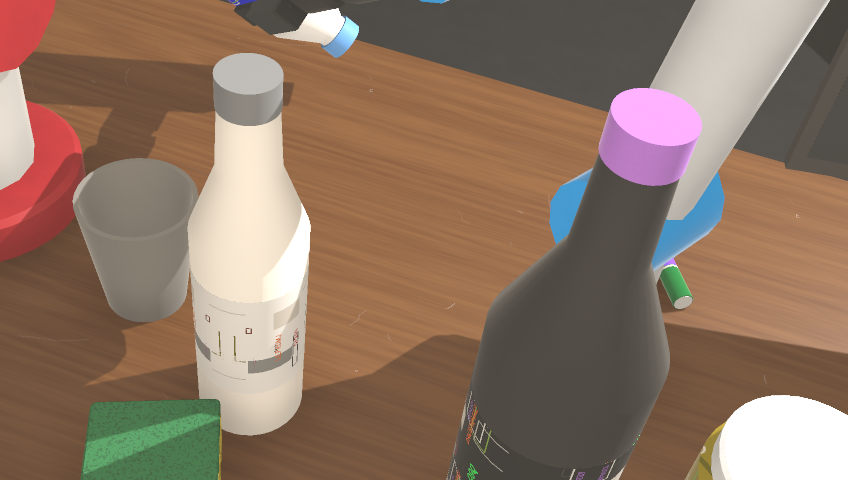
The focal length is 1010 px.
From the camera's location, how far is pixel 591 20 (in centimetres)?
219.7

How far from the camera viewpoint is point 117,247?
1.850ft

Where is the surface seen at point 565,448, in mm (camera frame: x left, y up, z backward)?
(-56, -82, -398)

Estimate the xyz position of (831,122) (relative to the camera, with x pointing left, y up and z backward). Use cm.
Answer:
(-23.8, 6.9, -58.8)

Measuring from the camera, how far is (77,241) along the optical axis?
66.5cm

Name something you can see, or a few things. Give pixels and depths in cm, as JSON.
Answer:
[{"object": "battery", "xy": [675, 285], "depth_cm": 68.2}, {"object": "cup", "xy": [138, 210], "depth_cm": 62.6}]

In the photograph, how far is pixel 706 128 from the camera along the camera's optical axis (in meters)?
0.47

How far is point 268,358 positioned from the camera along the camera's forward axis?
1.740 feet

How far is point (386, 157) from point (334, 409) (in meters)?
0.23

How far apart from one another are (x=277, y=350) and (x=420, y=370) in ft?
0.40

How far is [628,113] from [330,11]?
1.502 feet

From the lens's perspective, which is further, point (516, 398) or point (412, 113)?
point (412, 113)

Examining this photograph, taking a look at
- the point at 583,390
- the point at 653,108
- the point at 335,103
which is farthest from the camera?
the point at 335,103

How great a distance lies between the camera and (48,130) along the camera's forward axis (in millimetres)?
686

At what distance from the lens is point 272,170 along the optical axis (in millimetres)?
460

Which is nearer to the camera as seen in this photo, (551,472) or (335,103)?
(551,472)

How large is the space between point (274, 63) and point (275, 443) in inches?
9.26

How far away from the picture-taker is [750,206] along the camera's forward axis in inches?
30.30
